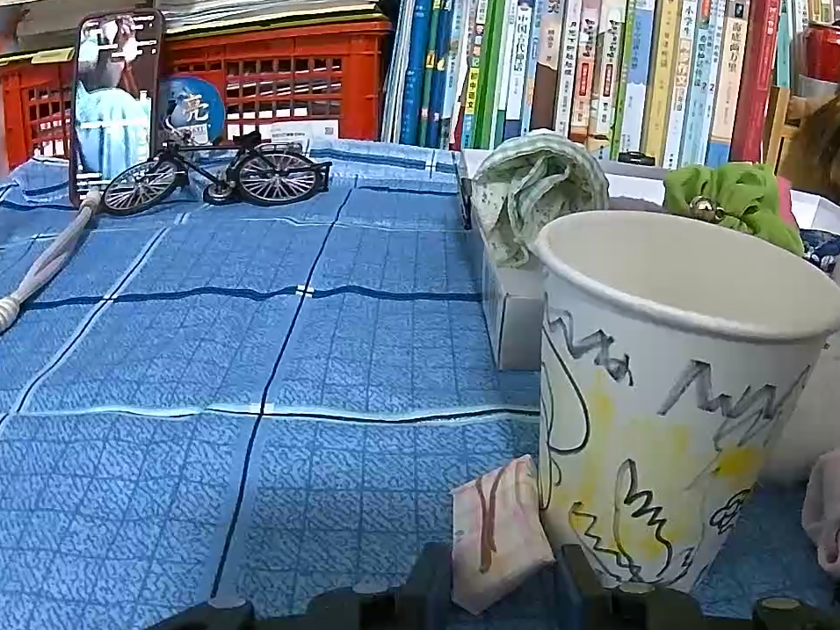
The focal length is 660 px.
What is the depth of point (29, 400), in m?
0.212
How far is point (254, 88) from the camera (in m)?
0.482
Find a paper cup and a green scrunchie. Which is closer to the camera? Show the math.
Paper cup: pixel (684, 336), depth ≈ 12.2 cm
Green scrunchie: pixel (742, 193), depth ≈ 32.4 cm
Comparison: 12.2 < 32.4
Answer: paper cup
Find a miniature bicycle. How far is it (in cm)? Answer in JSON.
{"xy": [264, 174], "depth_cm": 46.3}
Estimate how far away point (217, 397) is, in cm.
22.9
